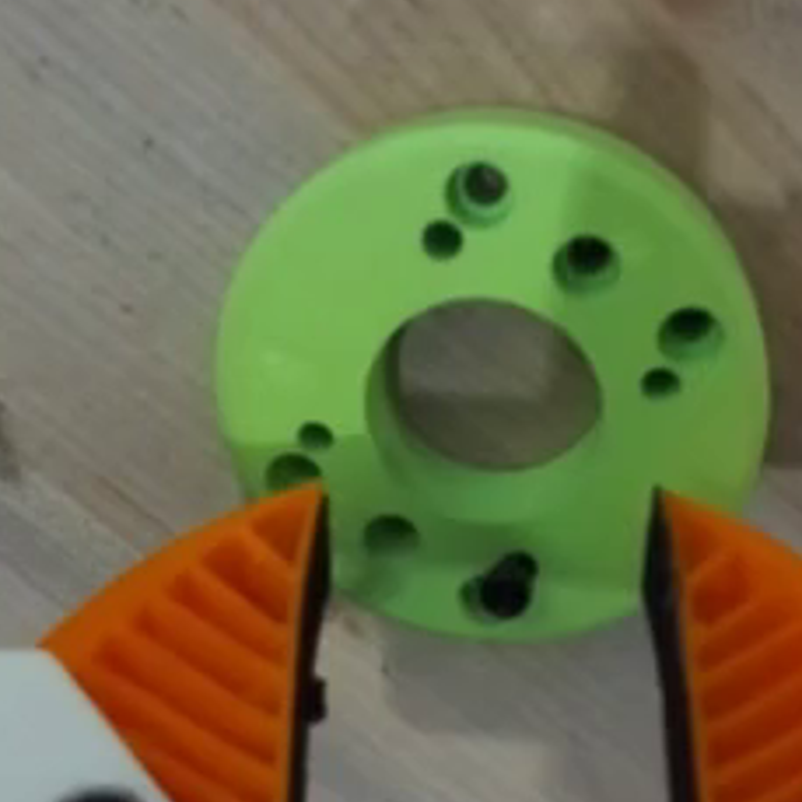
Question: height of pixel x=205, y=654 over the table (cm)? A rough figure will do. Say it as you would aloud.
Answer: Twelve centimetres

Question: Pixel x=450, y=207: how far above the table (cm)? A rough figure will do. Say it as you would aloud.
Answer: Three centimetres

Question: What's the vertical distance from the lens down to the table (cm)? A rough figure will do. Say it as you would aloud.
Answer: Twenty-one centimetres

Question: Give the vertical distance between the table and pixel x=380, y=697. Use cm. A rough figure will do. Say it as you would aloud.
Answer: Zero centimetres

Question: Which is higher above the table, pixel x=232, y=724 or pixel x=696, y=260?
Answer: Pixel x=232, y=724

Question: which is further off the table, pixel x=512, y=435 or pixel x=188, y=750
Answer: Pixel x=188, y=750

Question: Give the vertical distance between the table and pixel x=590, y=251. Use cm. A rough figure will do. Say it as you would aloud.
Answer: Two centimetres

